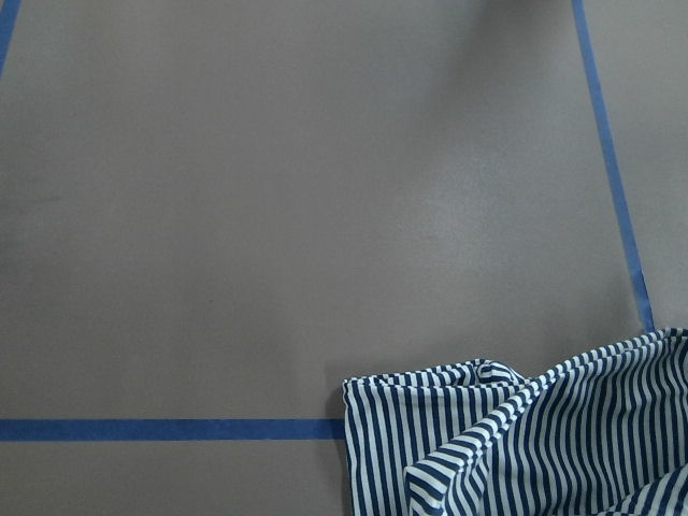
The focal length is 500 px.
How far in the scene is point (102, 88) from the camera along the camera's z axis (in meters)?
0.301

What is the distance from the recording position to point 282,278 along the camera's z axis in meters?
0.281

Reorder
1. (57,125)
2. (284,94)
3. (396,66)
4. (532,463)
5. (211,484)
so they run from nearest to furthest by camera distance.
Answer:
1. (211,484)
2. (532,463)
3. (57,125)
4. (284,94)
5. (396,66)

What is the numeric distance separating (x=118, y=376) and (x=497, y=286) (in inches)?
8.48

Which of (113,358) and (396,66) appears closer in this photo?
(113,358)

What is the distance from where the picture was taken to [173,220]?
0.282 m

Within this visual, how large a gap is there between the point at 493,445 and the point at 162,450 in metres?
0.167

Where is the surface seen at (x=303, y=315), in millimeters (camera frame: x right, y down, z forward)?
(-23, 30, 276)

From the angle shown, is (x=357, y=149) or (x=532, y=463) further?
(x=357, y=149)

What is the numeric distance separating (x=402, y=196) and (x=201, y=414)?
6.71 inches

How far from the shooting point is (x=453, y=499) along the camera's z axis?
239 millimetres

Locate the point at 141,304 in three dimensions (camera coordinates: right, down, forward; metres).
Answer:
(-0.107, 0.023, 0.264)

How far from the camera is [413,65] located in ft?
1.142

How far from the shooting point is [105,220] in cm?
27.5

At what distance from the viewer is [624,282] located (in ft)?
1.041

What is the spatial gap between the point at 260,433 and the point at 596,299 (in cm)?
21.6

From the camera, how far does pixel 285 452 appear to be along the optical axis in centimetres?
25.2

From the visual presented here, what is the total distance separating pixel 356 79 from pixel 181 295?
183mm

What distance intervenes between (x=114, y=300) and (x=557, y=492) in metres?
0.253

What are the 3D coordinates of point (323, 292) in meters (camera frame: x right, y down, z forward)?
(-0.012, 0.018, 0.283)

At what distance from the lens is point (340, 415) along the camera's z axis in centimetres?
26.2

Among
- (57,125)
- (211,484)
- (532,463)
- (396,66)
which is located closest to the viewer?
(211,484)

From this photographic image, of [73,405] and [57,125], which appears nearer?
[73,405]
